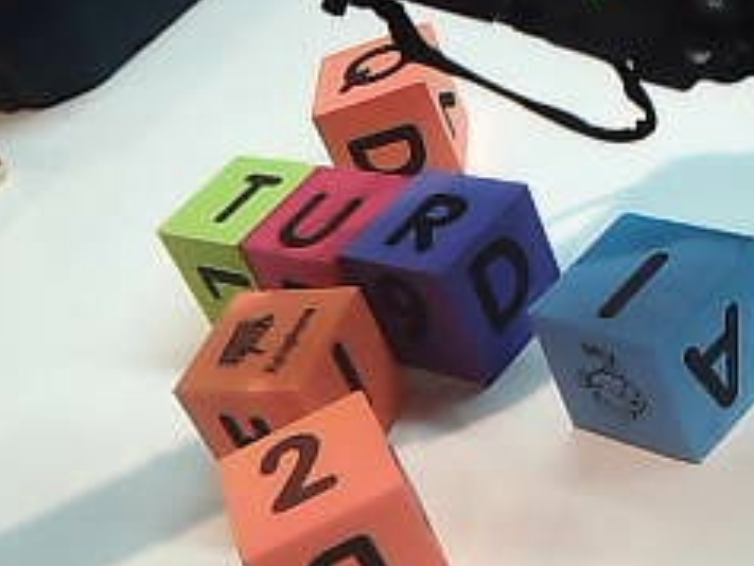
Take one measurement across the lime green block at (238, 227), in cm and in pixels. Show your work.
Actual size: about 6.4 cm
Opposite edges: (184, 277), (304, 167)
Size in the image = sqrt((304 - 184)^2 + (277 - 167)^2) = 163 px
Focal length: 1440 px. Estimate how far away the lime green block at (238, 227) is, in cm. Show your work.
Depth = focal length * actual size / size in the image = 1440 * 6.4 / 163 = 56.5 cm
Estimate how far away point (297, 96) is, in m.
0.726
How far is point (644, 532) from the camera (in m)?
0.421
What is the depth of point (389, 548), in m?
0.411
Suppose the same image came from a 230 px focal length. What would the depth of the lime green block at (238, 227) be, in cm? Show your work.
Depth = focal length * actual size / size in the image = 230 * 6.4 / 163 = 9.0 cm
